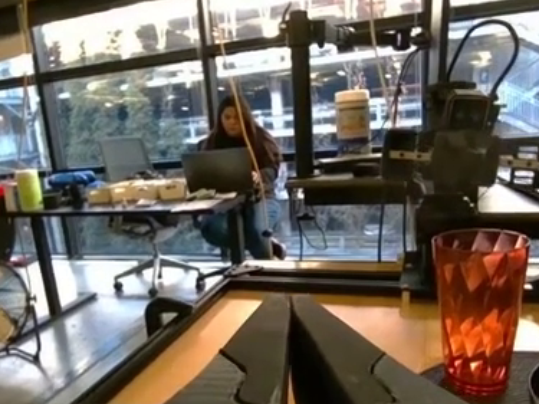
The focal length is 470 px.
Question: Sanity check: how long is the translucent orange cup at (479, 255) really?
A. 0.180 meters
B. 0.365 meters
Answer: A.

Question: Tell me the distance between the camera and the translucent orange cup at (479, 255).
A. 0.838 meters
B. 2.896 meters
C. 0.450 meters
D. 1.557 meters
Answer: C.

